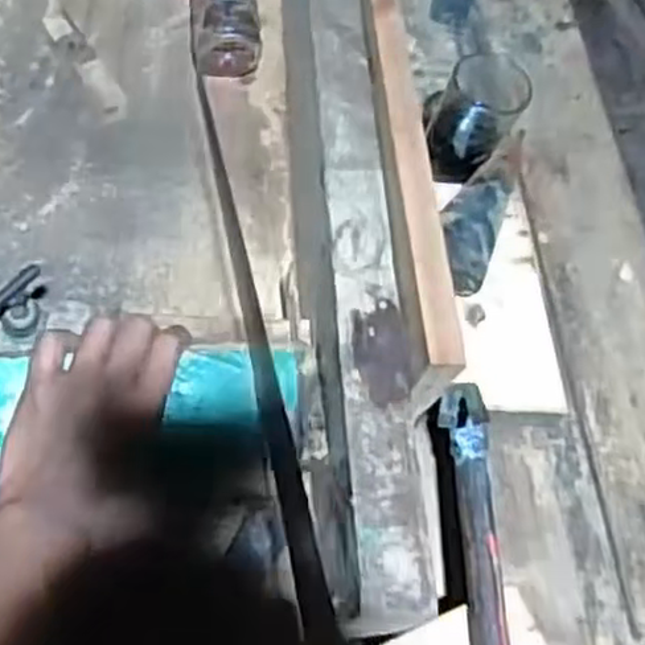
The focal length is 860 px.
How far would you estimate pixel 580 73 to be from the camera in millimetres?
860

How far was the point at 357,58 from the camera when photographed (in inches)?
26.55

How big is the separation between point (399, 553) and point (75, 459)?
19.2 cm

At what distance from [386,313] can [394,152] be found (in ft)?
0.390

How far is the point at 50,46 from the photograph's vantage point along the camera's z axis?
739mm

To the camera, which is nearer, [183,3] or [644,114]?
[183,3]

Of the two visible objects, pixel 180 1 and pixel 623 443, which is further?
pixel 180 1

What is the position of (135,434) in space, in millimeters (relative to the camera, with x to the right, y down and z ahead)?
(-113, 66, 519)

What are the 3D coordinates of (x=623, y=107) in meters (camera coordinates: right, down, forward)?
(0.636, -0.466, 1.931)

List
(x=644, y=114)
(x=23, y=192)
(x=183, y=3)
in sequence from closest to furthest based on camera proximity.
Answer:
(x=23, y=192) → (x=183, y=3) → (x=644, y=114)

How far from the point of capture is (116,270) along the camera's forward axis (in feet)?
2.191

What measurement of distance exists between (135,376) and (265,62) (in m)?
0.384

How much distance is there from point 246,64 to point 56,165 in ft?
0.648

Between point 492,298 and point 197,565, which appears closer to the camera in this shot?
point 197,565

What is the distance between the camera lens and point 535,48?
869 mm

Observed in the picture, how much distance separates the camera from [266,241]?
0.706 meters

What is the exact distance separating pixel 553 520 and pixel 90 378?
0.346 metres

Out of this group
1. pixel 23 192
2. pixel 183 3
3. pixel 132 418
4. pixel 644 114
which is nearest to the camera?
pixel 132 418

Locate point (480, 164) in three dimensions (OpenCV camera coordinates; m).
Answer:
(0.129, -0.133, 0.738)

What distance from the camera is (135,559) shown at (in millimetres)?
514

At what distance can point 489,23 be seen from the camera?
0.869 m

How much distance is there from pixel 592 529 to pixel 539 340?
0.444ft

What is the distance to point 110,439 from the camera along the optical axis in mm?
512
